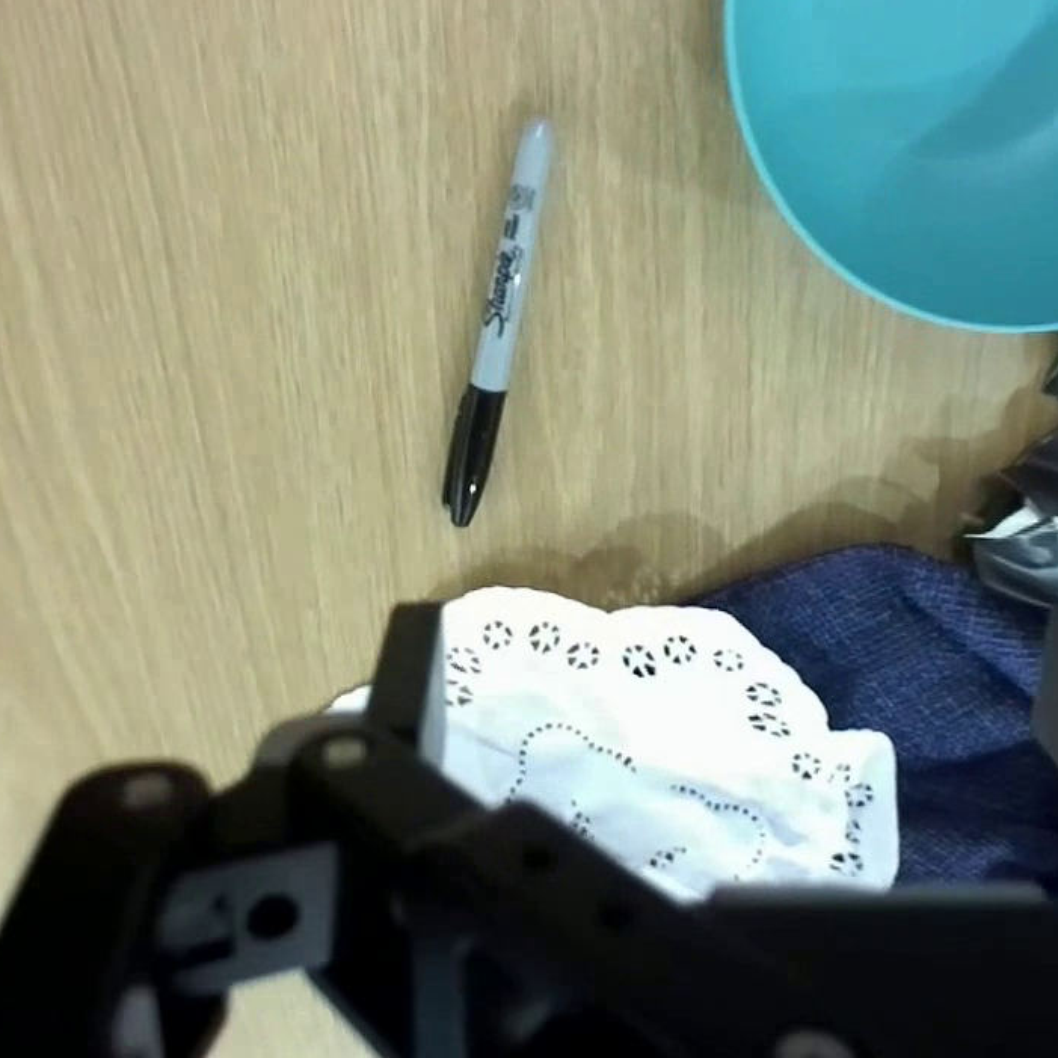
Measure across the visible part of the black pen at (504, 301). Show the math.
Physical size: about 13.5 cm
Edges: (455, 524), (544, 120)
Size in pixels = sqrt((544 - 455)^2 + (524 - 120)^2) = 414 px
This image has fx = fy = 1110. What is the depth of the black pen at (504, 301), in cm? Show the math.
Distance from the camera = focal length * physical size / size in pixels = 1110 * 13.5 / 414 = 36.2 cm
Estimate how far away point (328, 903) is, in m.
0.116
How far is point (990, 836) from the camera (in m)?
0.421
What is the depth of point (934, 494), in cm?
40.0
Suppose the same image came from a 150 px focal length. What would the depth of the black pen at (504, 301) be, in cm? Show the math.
Distance from the camera = focal length * physical size / size in pixels = 150 * 13.5 / 414 = 4.9 cm
